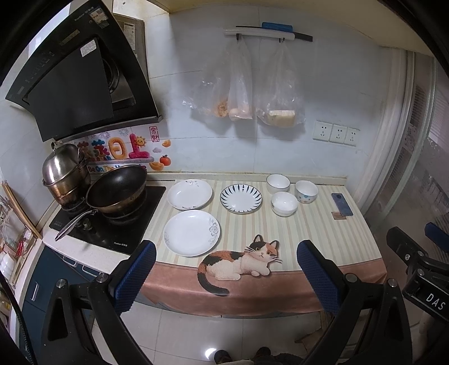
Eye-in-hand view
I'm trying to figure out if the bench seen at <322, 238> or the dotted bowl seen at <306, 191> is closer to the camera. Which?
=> Pretty sure it's the bench.
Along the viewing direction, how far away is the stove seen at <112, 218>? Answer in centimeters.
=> It's about 61.1 centimeters away.
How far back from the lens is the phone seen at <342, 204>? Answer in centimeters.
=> Approximately 68.8 centimeters.
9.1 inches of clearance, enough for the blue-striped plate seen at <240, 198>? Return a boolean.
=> True
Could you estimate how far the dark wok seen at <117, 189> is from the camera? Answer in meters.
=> The dark wok seen at <117, 189> sits about 0.703 meters away.
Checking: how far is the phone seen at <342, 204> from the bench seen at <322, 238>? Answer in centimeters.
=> Somewhere around 25.2 centimeters.
